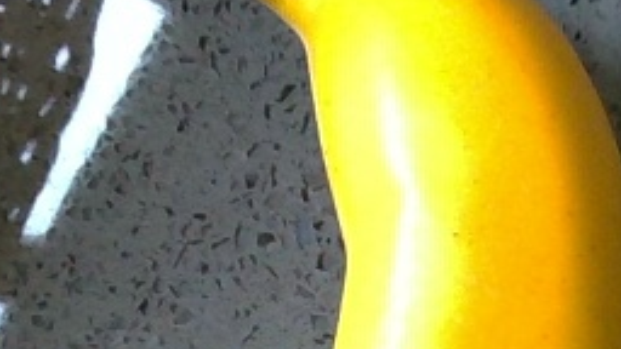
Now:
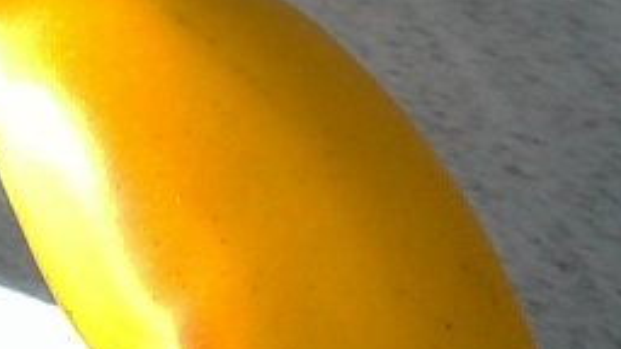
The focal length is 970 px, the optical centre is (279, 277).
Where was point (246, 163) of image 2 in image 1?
moved
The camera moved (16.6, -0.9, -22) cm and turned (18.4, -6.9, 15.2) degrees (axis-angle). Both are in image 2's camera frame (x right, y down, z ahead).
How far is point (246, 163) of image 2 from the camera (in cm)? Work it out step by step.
Match in image 1: it moved, so can't triangulate
Depth: about 7.7 cm
